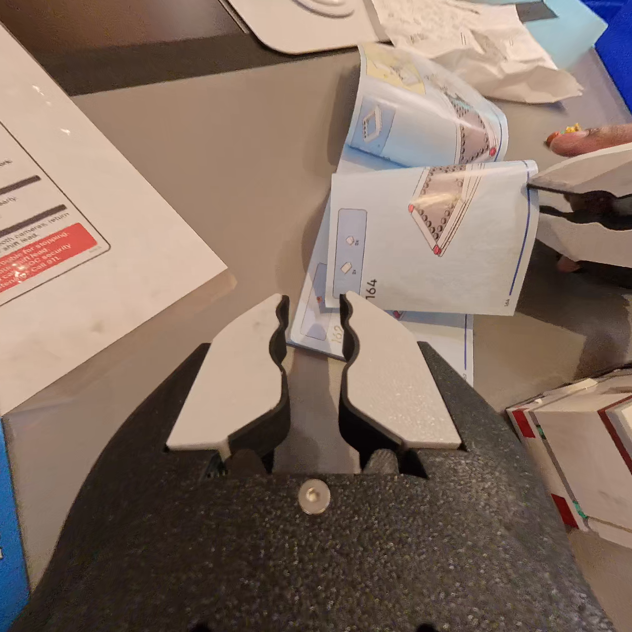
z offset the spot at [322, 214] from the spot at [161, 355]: 2.2 in
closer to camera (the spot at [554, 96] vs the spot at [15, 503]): The spot at [15, 503]
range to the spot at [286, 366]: 6.4 in
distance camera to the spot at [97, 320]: 5.9 in
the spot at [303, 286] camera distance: 7.0 in
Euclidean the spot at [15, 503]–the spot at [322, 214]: 9.1 in
